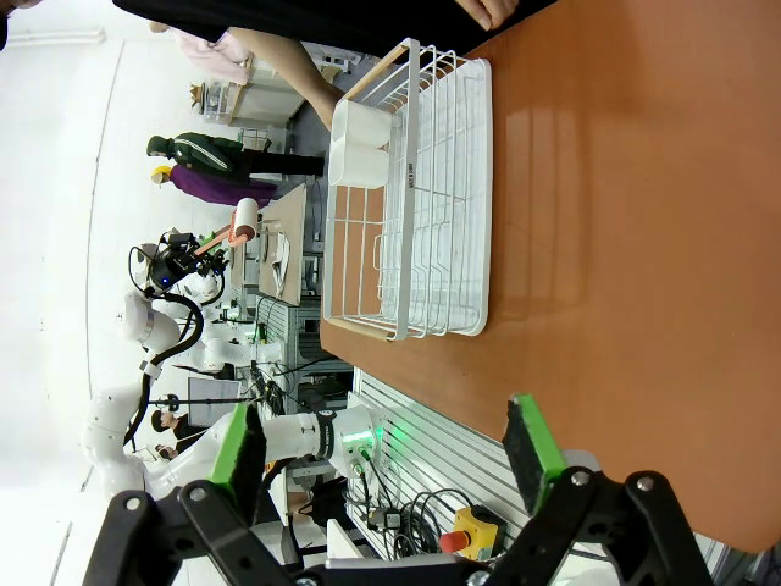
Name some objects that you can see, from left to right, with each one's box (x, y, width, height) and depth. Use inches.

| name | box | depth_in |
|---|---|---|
| white wire dish rack | [323, 39, 170, 300] | 21.6 |
| yellow emergency stop box | [453, 505, 53, 55] | 26.2 |

